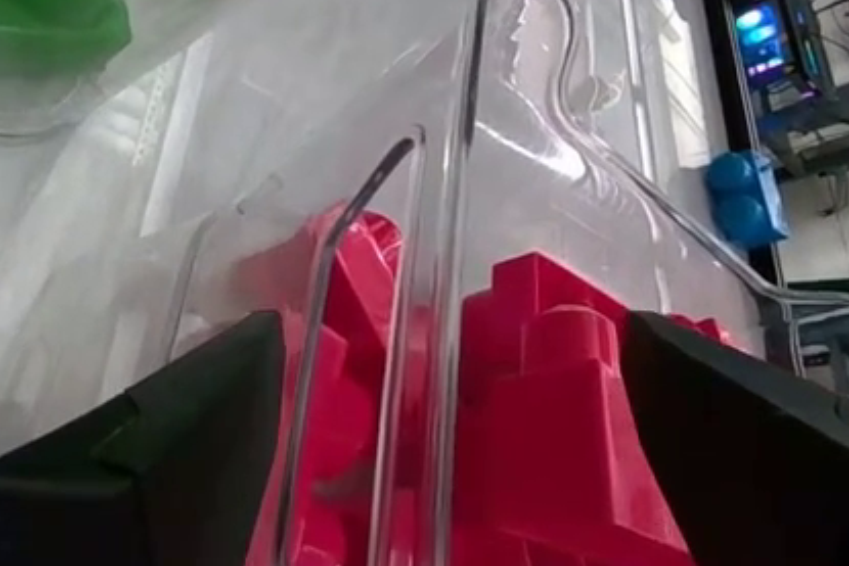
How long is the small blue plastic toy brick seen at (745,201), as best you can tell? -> 7.2 cm.
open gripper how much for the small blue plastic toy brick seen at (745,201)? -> 4.4 cm.
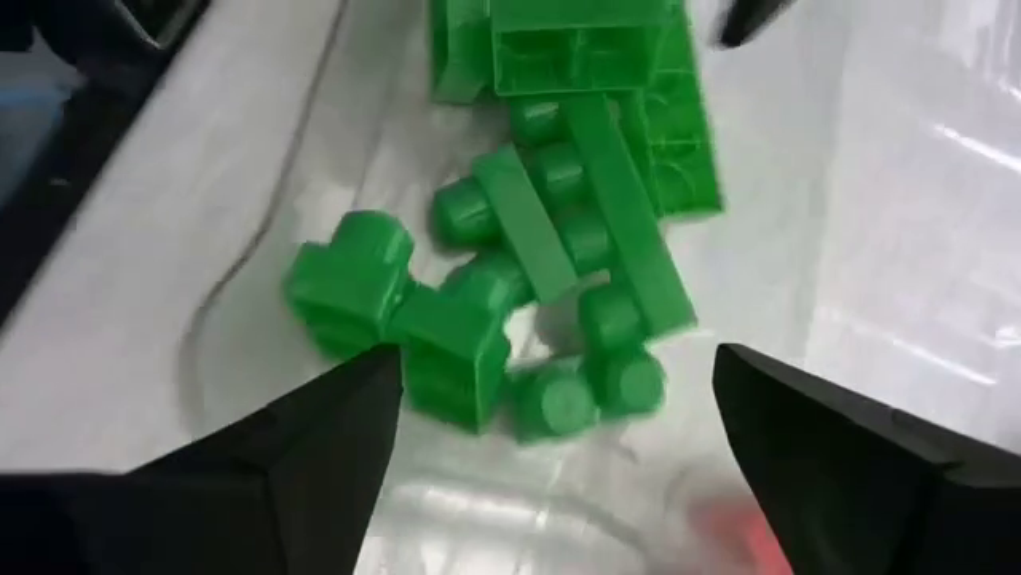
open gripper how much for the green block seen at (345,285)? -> 4.3 cm.
